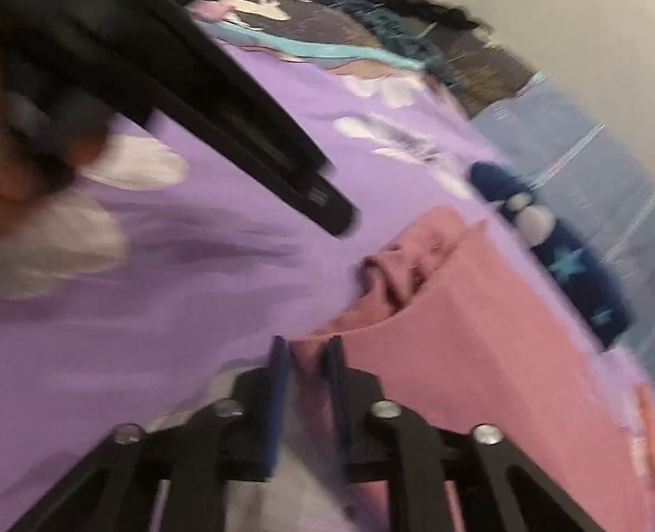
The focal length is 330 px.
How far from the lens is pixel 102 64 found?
0.06 metres

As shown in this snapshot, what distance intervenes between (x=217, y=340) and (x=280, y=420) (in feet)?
0.22

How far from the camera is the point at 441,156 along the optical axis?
1.775 ft

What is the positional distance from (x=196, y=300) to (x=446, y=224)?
21.3 cm

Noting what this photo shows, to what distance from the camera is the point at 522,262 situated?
368 mm

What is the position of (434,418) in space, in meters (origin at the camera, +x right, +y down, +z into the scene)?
(0.052, 0.073, 0.142)

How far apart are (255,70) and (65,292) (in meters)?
0.39

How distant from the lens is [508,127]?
33.04 inches

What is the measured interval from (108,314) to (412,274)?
0.559ft

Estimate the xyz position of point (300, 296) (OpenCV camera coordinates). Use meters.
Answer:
(-0.014, 0.016, 0.170)

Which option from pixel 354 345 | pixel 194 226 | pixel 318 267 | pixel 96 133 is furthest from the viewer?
pixel 318 267

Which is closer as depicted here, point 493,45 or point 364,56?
point 364,56

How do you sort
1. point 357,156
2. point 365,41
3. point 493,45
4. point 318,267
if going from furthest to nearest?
point 493,45
point 365,41
point 357,156
point 318,267

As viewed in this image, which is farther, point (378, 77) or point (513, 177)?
point (378, 77)

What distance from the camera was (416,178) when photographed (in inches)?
14.08

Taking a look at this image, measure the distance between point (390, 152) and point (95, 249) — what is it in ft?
1.17

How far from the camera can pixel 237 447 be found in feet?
0.22

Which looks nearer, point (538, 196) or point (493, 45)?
point (538, 196)

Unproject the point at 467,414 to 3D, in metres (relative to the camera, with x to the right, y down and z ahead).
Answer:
(0.075, 0.078, 0.153)

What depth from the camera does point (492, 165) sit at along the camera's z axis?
1.663 ft

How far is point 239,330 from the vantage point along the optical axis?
142 millimetres

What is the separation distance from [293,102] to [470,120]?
0.69 m

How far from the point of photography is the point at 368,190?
0.921 feet
